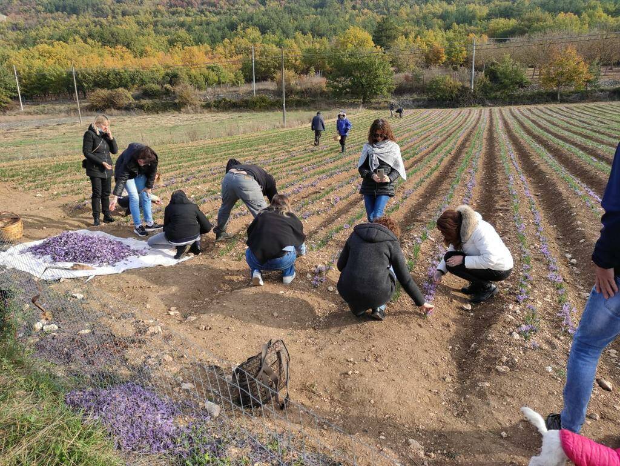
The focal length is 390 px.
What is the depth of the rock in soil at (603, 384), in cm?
376.4
